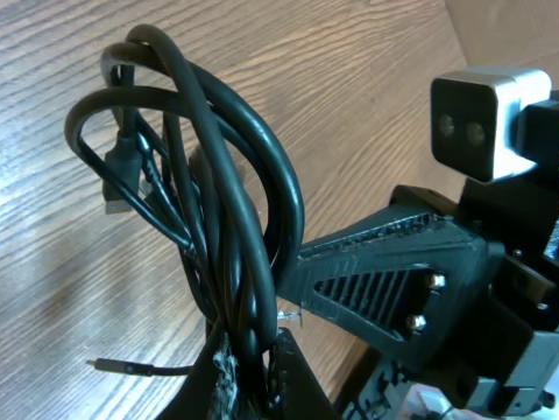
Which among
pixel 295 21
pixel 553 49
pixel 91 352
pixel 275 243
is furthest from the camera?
pixel 553 49

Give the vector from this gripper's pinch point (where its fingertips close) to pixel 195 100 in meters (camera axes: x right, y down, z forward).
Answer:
(-0.011, -0.056, -0.018)

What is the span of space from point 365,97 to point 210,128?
0.495m

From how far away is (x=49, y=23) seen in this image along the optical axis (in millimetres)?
276

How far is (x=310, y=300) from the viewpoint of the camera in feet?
0.493

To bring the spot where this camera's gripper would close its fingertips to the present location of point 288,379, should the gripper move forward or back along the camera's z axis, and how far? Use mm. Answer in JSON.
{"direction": "back", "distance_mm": 29}

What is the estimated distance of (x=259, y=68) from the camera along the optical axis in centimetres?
40.8

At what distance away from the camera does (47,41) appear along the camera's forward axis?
0.274 metres

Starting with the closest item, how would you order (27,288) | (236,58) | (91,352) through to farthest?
(27,288)
(91,352)
(236,58)

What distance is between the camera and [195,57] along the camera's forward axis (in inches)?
14.07

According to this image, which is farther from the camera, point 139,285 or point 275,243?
point 139,285

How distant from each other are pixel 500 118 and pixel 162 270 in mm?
263

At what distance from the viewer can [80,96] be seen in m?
0.285

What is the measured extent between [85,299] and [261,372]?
0.236 metres

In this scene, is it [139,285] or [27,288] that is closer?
[27,288]

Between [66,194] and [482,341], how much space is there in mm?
273

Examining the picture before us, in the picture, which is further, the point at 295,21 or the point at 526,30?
the point at 526,30

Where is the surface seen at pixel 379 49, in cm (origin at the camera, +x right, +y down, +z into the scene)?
(14.7, -23.7, 56.6)

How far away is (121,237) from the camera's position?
11.57 inches

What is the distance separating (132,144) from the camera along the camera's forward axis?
136 mm

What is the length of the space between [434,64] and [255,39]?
0.407m

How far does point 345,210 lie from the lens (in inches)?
18.74

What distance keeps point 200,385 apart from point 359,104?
1.647 feet

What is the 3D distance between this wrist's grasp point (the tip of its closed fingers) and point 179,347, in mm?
248

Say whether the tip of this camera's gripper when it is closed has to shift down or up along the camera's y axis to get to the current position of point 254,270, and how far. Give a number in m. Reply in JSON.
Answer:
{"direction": "up", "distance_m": 0.021}

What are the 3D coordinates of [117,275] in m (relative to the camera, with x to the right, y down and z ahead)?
(-0.127, 0.051, 0.289)

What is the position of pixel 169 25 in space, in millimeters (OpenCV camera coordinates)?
(-102, -170, 343)
